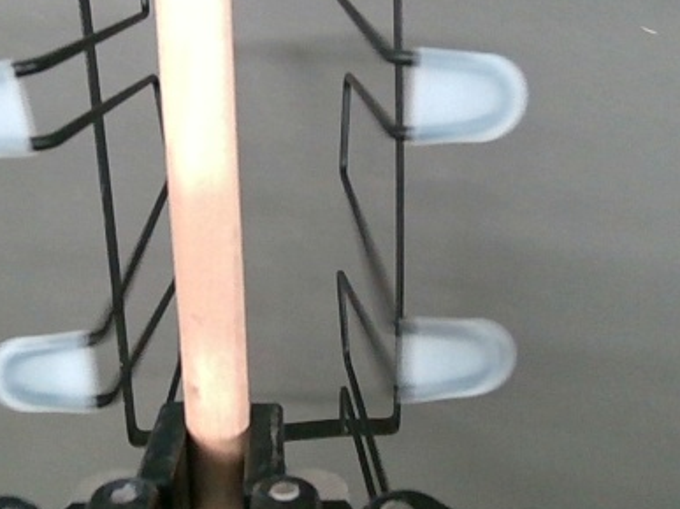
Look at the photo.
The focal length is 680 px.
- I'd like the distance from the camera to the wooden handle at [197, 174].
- 12.5 centimeters
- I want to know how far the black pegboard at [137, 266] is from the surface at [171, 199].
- I don't see the black pegboard anywhere in the frame.
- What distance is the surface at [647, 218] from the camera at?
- 47.9 centimeters
